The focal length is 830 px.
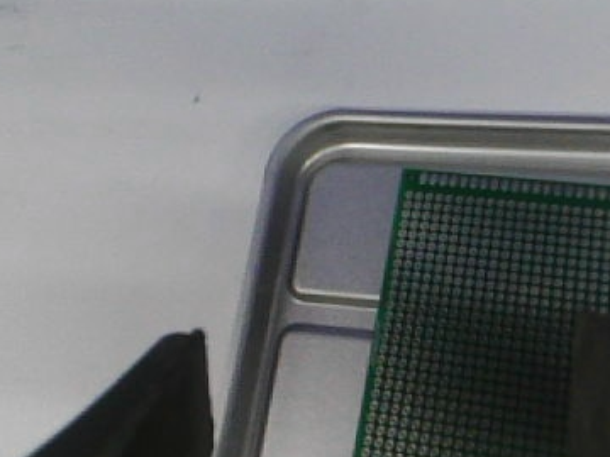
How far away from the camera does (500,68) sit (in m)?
0.22

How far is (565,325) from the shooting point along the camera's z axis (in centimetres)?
18.7

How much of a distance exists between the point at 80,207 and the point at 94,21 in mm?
62

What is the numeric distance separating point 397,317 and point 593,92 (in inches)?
3.00

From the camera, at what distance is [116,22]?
258 mm

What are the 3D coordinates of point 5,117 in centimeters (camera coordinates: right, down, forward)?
(-8.9, -3.4, 25.8)

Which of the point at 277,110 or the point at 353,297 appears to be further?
the point at 277,110

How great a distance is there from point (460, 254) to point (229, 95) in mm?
83

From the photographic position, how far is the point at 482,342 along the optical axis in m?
0.19

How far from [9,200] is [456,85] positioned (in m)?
0.13

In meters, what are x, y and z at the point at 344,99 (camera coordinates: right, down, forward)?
(0.011, -0.036, 0.227)

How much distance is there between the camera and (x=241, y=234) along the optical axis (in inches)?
8.78

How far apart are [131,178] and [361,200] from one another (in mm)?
68

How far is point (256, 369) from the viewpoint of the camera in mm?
206

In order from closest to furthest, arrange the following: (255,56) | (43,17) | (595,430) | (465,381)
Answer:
(595,430), (465,381), (255,56), (43,17)

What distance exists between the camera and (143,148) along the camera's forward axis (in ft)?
0.79

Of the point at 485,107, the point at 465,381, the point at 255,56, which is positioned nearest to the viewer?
the point at 465,381

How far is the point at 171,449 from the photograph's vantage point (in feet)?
0.34

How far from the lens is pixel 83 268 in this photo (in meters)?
0.23

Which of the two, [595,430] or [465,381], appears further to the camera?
[465,381]

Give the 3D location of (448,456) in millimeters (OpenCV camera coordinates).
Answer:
(31, 50, 186)

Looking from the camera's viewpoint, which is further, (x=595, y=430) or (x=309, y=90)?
(x=309, y=90)
